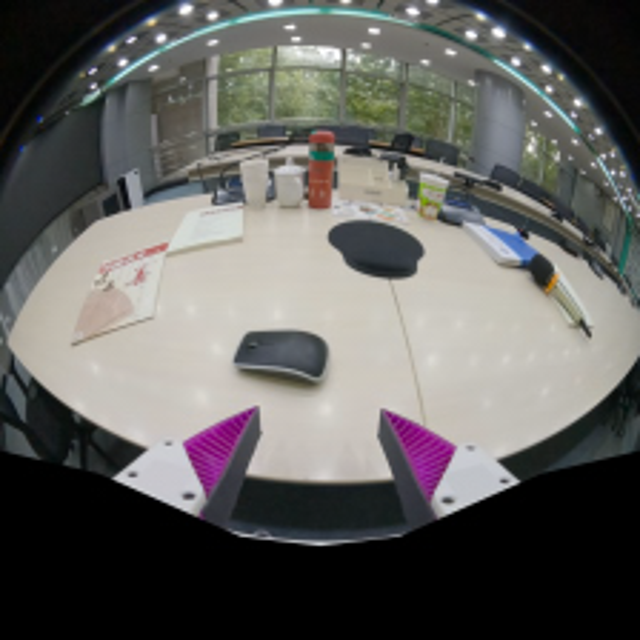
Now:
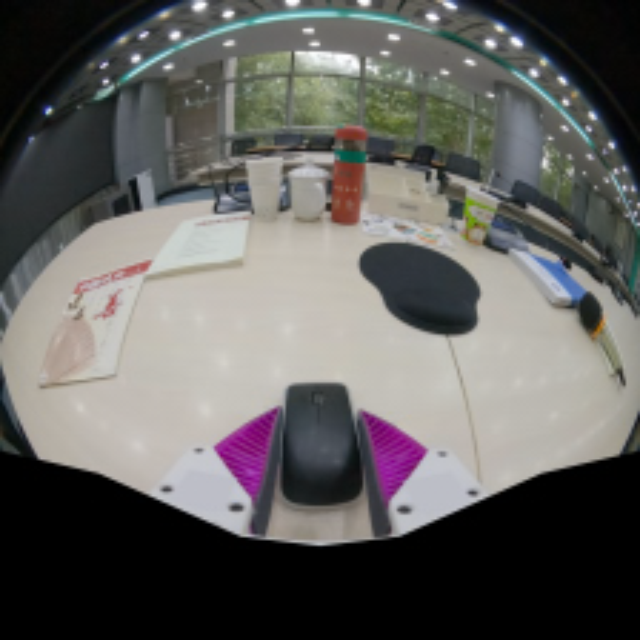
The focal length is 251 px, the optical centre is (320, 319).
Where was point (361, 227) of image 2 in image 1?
[332, 210]
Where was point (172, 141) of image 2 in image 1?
[157, 139]
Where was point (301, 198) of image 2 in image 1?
[284, 190]
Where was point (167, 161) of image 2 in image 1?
[152, 159]
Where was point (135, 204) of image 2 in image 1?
[124, 202]
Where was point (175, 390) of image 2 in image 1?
[203, 317]
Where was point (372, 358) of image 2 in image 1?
[334, 291]
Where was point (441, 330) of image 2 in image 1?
[384, 274]
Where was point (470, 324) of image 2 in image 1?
[409, 271]
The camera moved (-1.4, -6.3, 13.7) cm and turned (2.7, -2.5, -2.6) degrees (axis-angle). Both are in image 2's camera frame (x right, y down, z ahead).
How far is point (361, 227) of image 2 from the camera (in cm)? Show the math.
Match in image 1: (332, 210)
Lens distortion: too large to triangulate
Depth by eye ≈ 51.5 cm
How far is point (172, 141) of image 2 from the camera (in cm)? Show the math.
Match in image 1: (157, 139)
Lens distortion: too large to triangulate
Depth by eye ≈ 352.9 cm
